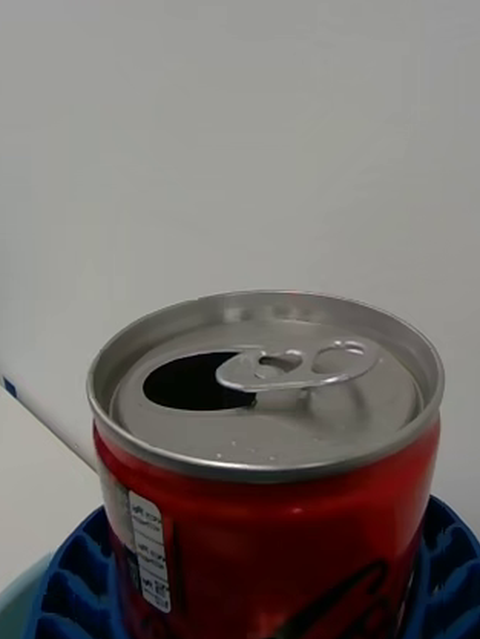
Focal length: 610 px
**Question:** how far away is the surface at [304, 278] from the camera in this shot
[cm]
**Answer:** 30cm

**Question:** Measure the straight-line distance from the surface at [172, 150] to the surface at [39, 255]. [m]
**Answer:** 0.22m

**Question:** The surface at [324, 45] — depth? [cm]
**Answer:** 25cm

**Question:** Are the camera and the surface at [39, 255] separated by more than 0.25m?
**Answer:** Yes

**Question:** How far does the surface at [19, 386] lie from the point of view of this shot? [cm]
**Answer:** 65cm

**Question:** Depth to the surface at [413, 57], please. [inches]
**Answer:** 9in

